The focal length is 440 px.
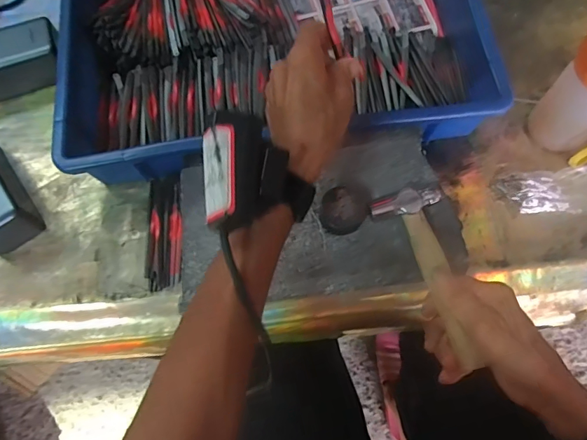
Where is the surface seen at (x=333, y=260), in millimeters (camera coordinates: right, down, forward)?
(35, 35, 374)

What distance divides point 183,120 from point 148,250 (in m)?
0.138

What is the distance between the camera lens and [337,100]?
0.305 m

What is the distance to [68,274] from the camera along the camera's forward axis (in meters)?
0.432

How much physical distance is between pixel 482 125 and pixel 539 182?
0.269 ft

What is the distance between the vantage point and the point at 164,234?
431 mm

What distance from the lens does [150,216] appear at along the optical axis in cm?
44.5

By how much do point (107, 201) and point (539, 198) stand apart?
443 millimetres

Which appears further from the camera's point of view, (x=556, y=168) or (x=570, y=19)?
(x=570, y=19)

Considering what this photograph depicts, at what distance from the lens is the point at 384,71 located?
1.483 ft

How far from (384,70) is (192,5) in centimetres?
22.9

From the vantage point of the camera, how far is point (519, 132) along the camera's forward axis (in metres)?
0.466

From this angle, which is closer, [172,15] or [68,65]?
[68,65]

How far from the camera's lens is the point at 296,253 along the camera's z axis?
376mm

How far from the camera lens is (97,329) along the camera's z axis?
42.6 centimetres

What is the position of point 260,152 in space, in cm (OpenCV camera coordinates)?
(-2.0, -4.0, 25.8)

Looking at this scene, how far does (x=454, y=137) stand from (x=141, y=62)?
0.348 metres

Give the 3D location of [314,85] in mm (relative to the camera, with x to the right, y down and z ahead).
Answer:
(14, -90, 294)

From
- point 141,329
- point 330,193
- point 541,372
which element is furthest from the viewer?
point 141,329

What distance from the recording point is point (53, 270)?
43.5cm

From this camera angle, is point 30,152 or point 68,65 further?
point 30,152

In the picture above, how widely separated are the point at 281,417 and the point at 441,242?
0.237 metres

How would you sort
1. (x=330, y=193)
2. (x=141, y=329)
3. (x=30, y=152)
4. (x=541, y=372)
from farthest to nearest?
(x=30, y=152)
(x=141, y=329)
(x=330, y=193)
(x=541, y=372)
